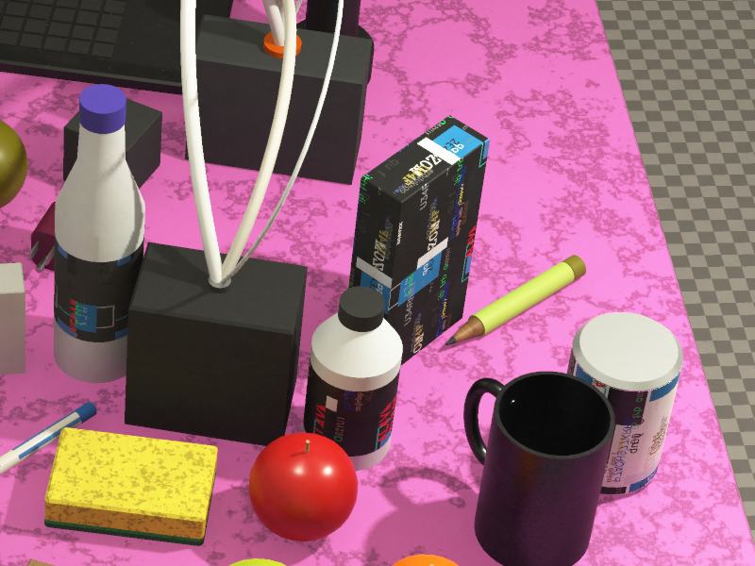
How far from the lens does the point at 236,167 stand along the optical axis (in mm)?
2037

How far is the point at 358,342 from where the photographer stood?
1752 millimetres

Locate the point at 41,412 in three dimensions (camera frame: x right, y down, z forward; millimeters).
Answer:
(-231, 89, 1832)

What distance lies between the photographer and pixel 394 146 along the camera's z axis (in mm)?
2071

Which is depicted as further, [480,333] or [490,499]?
[480,333]

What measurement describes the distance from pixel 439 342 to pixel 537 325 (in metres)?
0.076

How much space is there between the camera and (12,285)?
180.6 centimetres

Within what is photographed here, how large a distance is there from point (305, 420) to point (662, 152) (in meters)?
1.681

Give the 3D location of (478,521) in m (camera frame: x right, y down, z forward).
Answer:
(0.067, 0.158, 1.776)

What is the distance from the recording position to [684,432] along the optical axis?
187.3 cm

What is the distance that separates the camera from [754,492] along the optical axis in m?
3.001

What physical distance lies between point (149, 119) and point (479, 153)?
0.293 m

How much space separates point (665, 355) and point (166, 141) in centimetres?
47.9

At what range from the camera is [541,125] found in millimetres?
2106

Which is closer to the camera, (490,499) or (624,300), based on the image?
(490,499)

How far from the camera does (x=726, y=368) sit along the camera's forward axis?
3.144 meters

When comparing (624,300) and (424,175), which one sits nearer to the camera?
(424,175)
